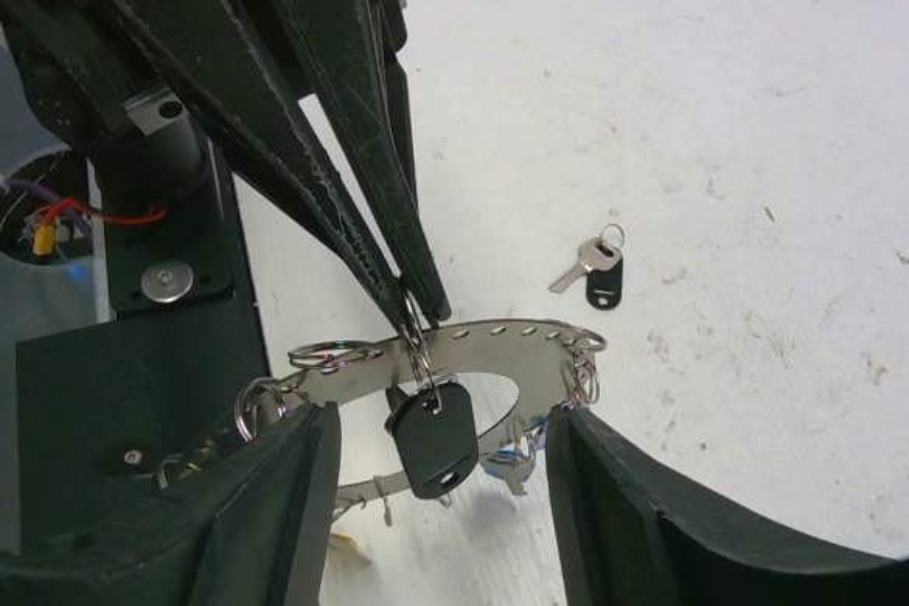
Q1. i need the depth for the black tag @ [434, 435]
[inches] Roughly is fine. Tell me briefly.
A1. Close to 7in.

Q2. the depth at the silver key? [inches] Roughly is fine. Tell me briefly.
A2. I'd estimate 17in.

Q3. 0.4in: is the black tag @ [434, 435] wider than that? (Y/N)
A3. Y

